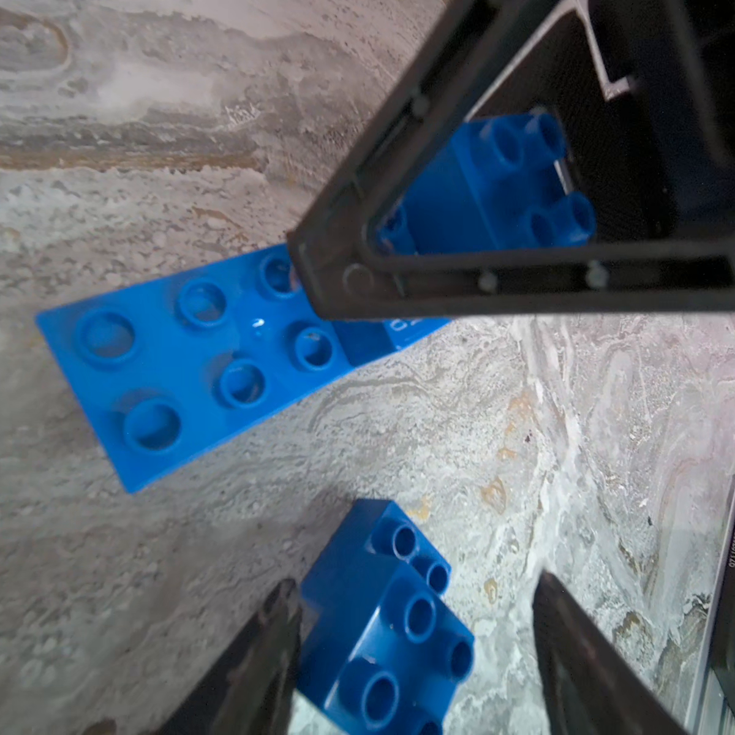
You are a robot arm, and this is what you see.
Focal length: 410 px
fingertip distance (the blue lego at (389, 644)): 1 centimetre
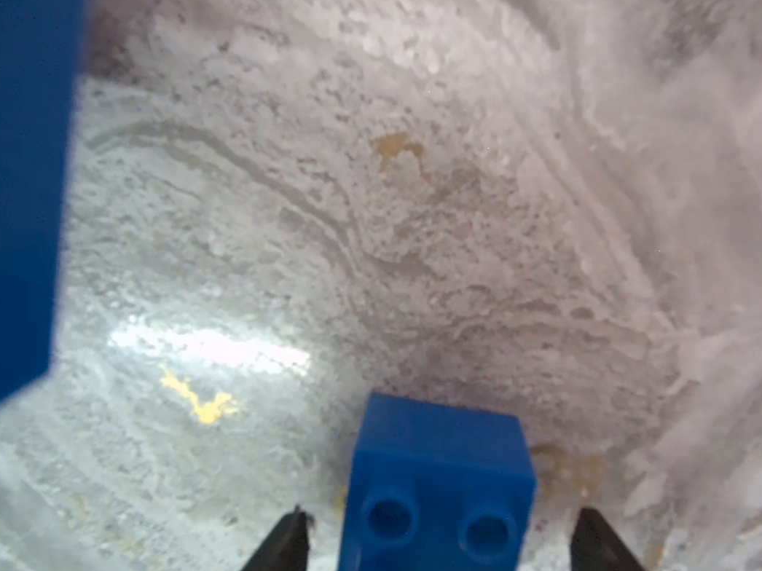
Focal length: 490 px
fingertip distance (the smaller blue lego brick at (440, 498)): 2 centimetres
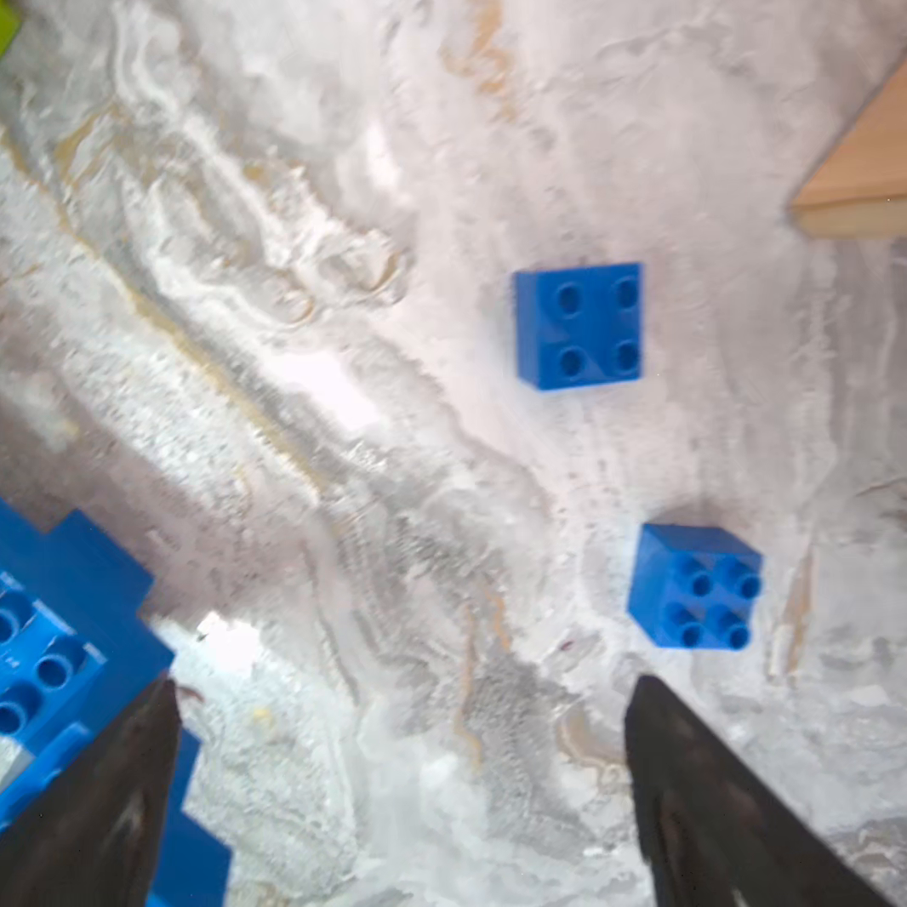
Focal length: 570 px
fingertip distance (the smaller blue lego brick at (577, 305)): 11 centimetres
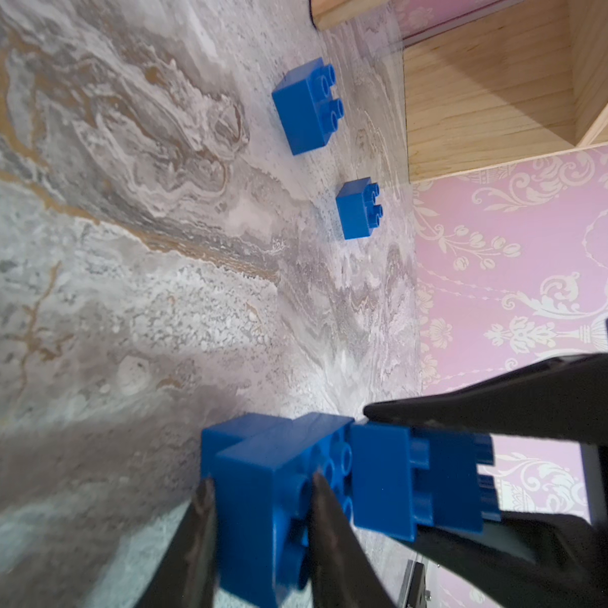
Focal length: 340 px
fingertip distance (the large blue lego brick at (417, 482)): 6 centimetres
